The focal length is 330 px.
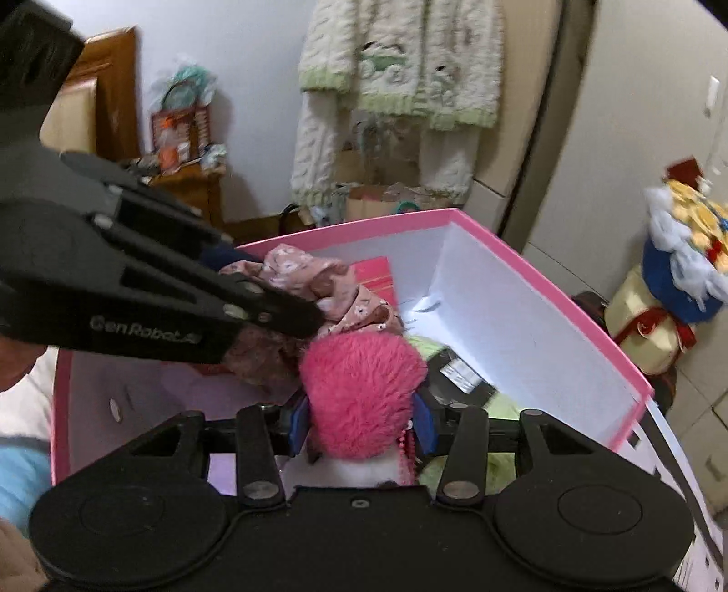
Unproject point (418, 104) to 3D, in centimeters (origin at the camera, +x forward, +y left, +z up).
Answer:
(74.2, -15.1, 54.6)

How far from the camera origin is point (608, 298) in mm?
683

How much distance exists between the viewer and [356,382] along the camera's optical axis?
0.128 metres

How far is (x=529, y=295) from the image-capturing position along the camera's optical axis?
0.218 metres

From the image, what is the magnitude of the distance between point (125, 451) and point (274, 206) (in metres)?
1.593

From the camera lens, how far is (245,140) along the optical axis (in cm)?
122.5

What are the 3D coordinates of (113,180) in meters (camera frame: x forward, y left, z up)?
(0.119, 0.117, 0.064)

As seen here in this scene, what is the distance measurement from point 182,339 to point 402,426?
0.087 metres

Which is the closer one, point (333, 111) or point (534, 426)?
point (534, 426)

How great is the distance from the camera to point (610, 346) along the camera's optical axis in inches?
6.54

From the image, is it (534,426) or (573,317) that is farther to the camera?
(573,317)

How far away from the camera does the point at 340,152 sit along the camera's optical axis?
882 millimetres

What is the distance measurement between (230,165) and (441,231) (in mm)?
1300

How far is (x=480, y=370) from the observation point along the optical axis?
0.277 meters

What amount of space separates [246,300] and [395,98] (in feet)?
2.648

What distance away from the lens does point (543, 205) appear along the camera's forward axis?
77.1 centimetres

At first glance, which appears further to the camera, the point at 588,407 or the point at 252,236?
the point at 252,236

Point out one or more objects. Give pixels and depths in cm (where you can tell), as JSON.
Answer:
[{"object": "fluffy pink pom-pom", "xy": [364, 387], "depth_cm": 12.7}, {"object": "striped bed cover", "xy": [674, 456]}, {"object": "floral pink scrunchie", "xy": [319, 283], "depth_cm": 15.6}, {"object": "white plush", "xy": [360, 474], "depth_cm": 14.3}, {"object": "open pink box", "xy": [546, 294], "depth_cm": 20.5}]
